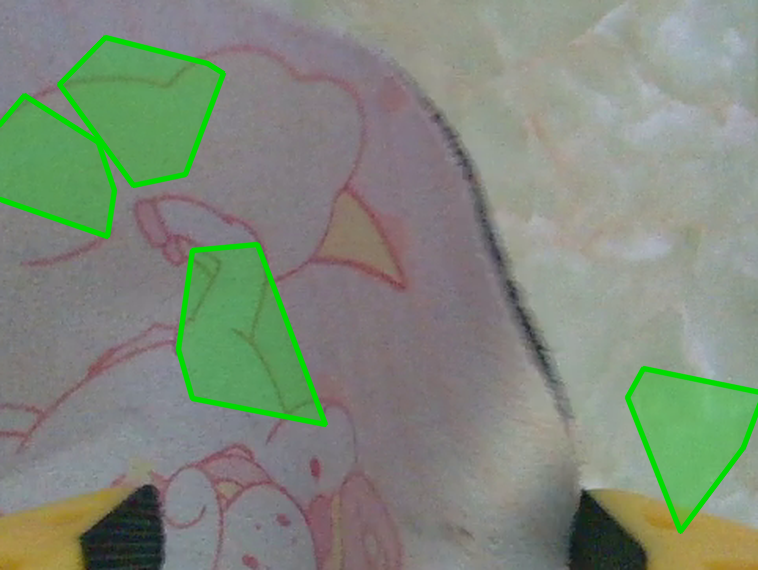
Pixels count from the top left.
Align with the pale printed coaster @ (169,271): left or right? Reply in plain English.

For the pale printed coaster @ (169,271), it's left.

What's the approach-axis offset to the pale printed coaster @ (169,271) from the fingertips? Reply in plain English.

Looks like 1.1 inches.

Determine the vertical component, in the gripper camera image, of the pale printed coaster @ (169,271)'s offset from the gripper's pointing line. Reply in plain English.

I'd say 0.9 inches up.

